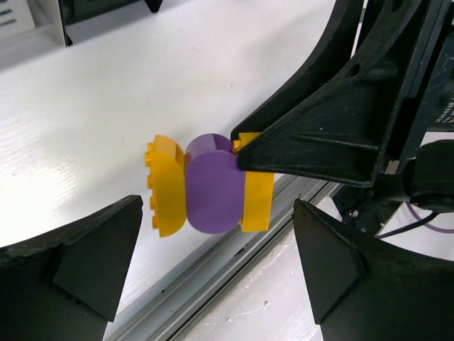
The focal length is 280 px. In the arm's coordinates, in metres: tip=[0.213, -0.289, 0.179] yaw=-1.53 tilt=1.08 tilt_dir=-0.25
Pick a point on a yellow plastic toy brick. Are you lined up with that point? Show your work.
Yellow plastic toy brick: pixel (164, 156)
Spot straight below the gripper: (193, 204)
Gap right in the image ≈ -0.022 m
Gap up in the image ≈ 0.028 m
Image right, in the arm's axes = (cos(yaw), sin(yaw)) = (cos(-1.53), sin(-1.53)) = (0.041, -0.999)
Image up, in the arm's axes = (-sin(yaw), cos(yaw)) = (0.999, 0.041)
Move = gap right × image right + gap up × image up = -0.022 × (0.041, -0.999) + 0.028 × (0.999, 0.041) = (0.027, 0.023) m
Goal = tip + move = (0.213, -0.289) + (0.027, 0.023) = (0.240, -0.266) m
Length of the move = √(0.027² + 0.023²) = 0.035 m
Lined up (within 0.02 m)? 0.035 ≥ 0.02, so no
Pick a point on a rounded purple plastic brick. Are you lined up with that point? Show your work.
Rounded purple plastic brick: pixel (215, 180)
Spot straight below the gripper: (193, 204)
Gap right in the image ≈ 0.010 m
Gap up in the image ≈ 0.015 m
Image right, in the arm's axes = (cos(yaw), sin(yaw)) = (cos(-1.53), sin(-1.53)) = (0.041, -0.999)
Image up, in the arm's axes = (-sin(yaw), cos(yaw)) = (0.999, 0.041)
Move = gap right × image right + gap up × image up = 0.010 × (0.041, -0.999) + 0.015 × (0.999, 0.041) = (0.015, -0.009) m
Goal = tip + move = (0.213, -0.289) + (0.015, -0.009) = (0.228, -0.298) m
Length of the move = √(0.015² + (-0.009)²) = 0.017 m
Lined up (within 0.02 m)? 0.017 < 0.02, so yes
